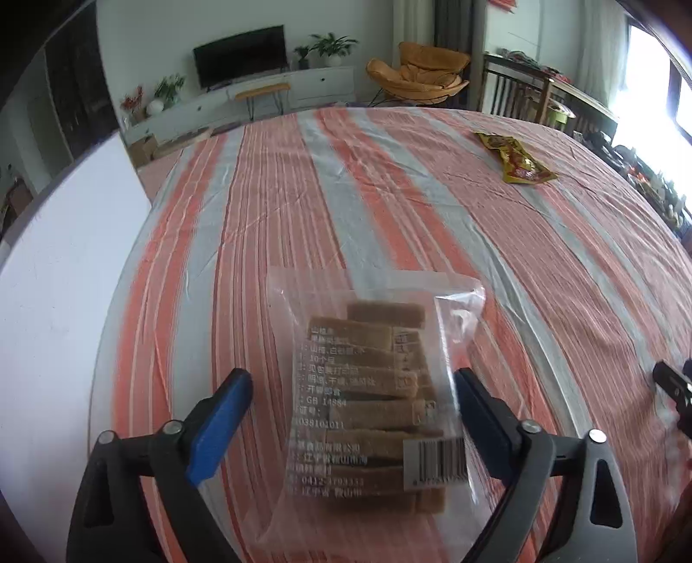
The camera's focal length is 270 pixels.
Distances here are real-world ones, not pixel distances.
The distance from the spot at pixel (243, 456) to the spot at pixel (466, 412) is 9.5 centimetres.
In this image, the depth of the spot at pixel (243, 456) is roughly 9.4 centimetres.
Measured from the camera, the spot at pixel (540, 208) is 19.7 centimetres away.
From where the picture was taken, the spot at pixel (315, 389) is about 9.6 centimetres away.
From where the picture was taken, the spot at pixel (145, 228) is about 19.7 centimetres away.
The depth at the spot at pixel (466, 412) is 8.8 centimetres.
